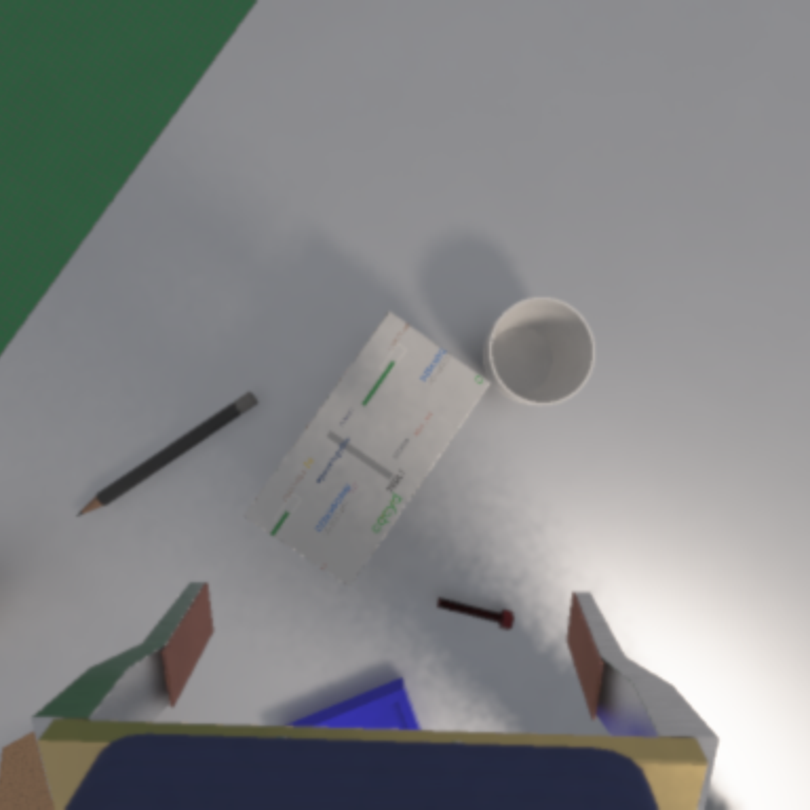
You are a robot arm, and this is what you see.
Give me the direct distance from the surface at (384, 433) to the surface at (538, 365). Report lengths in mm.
About 105 millimeters.
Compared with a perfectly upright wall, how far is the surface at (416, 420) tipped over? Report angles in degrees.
About 90°.
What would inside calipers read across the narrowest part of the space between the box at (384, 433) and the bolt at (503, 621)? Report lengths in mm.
About 50 millimeters.
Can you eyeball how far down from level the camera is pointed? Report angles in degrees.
About 86°.
